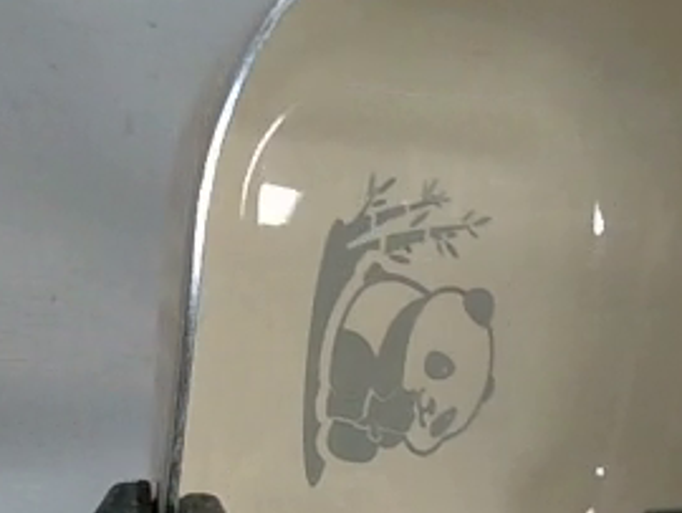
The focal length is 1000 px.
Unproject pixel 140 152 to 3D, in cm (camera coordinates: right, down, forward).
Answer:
(-7.2, -3.7, 36.0)

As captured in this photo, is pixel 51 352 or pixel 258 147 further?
pixel 51 352

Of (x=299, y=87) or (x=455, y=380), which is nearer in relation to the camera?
(x=299, y=87)

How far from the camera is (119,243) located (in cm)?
34.5

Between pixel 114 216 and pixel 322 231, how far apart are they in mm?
182

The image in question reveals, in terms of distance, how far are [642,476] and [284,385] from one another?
8.5 centimetres

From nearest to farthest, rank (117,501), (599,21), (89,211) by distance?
1. (117,501)
2. (599,21)
3. (89,211)

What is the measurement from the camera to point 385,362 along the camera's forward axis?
7.45 inches

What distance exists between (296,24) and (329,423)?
70mm

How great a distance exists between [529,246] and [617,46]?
0.129 feet

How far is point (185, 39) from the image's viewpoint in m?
0.384

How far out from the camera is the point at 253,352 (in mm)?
174

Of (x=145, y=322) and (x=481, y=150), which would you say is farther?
(x=145, y=322)

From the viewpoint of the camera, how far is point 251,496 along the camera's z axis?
0.176m

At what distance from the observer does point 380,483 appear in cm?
19.1

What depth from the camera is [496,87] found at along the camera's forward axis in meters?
0.193

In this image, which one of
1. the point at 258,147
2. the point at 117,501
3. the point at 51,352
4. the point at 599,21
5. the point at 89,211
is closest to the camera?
the point at 117,501

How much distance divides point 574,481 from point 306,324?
0.073 m

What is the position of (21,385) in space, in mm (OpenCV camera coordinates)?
(-102, 41, 307)

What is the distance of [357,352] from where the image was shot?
0.186 m

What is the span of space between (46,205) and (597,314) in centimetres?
19.0

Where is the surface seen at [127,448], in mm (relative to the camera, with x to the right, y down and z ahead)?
(-73, 66, 331)

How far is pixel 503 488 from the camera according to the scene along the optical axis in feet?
0.674
